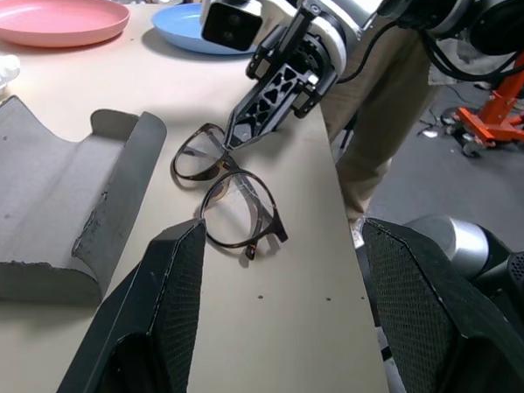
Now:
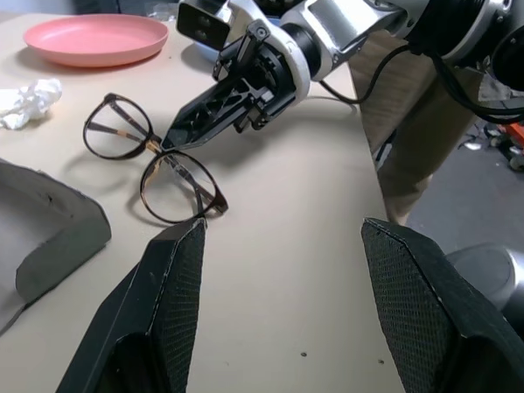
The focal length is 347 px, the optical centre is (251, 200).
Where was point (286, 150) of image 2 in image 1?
hidden
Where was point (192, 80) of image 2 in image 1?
[156, 64]
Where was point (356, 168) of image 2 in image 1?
[311, 141]
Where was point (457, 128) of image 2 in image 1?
[412, 112]
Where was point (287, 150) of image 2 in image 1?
hidden
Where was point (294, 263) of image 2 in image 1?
[251, 223]
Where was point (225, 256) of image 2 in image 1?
[187, 219]
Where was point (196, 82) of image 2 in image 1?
[158, 63]
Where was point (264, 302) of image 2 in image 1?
[223, 256]
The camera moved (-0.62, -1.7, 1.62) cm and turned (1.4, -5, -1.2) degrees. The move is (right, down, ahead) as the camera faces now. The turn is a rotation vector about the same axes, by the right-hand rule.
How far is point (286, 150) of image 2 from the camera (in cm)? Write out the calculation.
Match in image 1: hidden, so can't triangulate
Estimated depth: about 30.1 cm
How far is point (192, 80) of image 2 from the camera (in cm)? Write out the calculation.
Match in image 1: (156, 64)
Lens distortion: small
Corrected for the turn = (156, 64) rotated by (-1.4, 5, 1.2) degrees = (191, 75)
Parallax in y = 75 - 80 = -5 px, too small to triangulate
Estimated depth: about 42.3 cm
